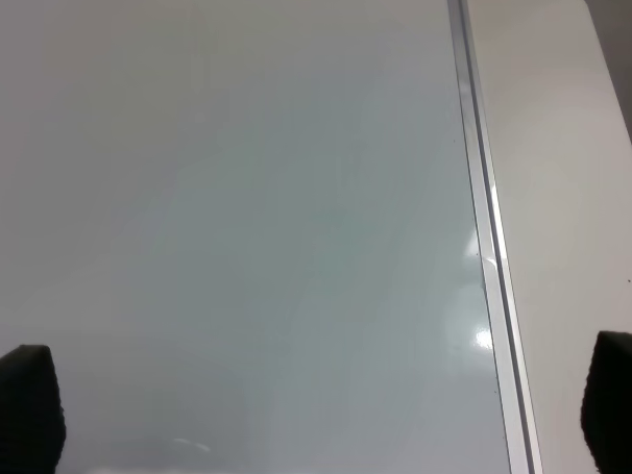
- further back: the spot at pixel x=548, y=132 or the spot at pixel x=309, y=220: the spot at pixel x=548, y=132
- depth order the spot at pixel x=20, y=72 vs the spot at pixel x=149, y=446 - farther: the spot at pixel x=20, y=72
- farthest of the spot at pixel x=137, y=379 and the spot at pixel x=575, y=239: the spot at pixel x=575, y=239
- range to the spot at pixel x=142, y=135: 47.7 centimetres
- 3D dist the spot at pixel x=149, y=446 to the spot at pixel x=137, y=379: 4.1 centimetres
